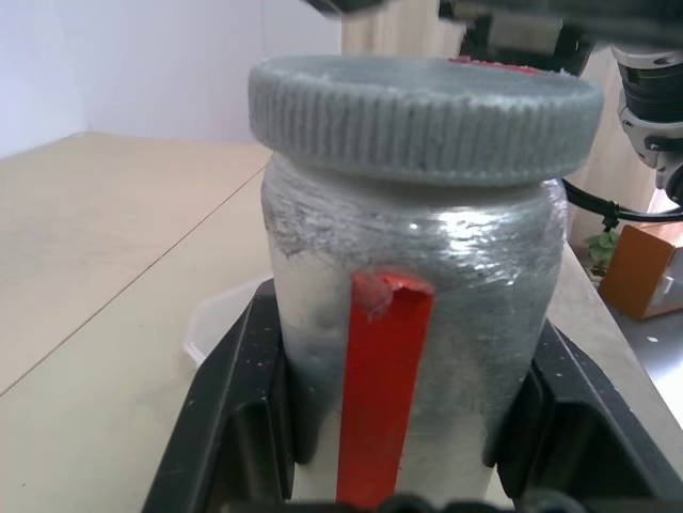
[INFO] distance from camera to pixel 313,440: 6.9 centimetres.
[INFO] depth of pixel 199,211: 42.8 centimetres.
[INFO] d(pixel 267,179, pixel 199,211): 39.1 centimetres.
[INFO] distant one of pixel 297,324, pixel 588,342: Pixel 588,342.
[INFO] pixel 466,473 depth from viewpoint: 7.0 centimetres.
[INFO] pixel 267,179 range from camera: 6.3 centimetres.
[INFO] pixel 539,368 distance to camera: 6.5 centimetres.
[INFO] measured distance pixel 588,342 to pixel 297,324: 26.8 centimetres.
